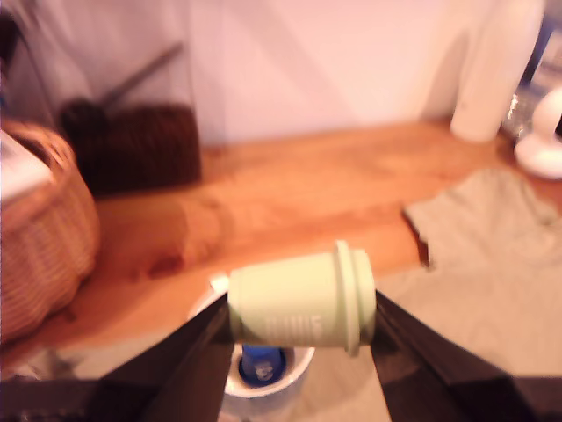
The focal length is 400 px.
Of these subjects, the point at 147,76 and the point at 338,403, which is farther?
the point at 147,76

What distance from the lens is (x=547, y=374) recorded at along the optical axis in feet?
1.051

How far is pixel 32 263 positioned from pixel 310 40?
40.9 centimetres

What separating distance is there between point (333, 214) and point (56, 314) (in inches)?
11.61

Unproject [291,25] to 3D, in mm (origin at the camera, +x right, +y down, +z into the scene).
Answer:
(10, -235, 498)

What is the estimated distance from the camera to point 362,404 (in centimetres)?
29.6

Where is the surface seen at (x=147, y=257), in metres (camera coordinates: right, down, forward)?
(-0.137, 0.043, 0.400)

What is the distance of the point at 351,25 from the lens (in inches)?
20.61

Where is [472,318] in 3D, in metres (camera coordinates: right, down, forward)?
(0.169, 0.094, 0.357)

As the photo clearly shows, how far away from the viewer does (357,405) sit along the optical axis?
295 mm

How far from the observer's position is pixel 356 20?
0.521 meters

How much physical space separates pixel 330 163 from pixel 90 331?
0.354m

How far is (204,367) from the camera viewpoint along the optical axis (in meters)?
0.095

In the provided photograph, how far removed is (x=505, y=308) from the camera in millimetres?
367

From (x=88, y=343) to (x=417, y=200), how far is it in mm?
386

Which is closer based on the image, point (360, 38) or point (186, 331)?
point (186, 331)

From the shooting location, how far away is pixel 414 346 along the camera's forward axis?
87 millimetres

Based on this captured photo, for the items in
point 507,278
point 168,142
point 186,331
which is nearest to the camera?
point 186,331

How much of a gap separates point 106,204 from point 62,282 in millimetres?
150

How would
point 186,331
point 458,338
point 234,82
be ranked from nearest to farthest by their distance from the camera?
point 186,331 → point 458,338 → point 234,82

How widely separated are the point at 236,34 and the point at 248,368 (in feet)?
1.265

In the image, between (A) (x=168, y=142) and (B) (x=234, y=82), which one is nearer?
(A) (x=168, y=142)

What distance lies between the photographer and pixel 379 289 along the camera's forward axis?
0.370 meters
